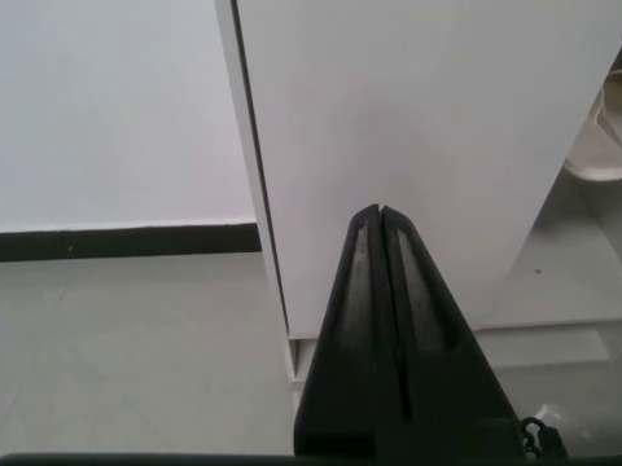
real distance point column 522, row 396 to point column 192, row 354 - 52.2 centimetres
real distance point column 36, row 303 to point column 22, row 143 - 28.2 centimetres
real distance point column 319, row 106 to point column 263, row 179 - 7.6 centimetres
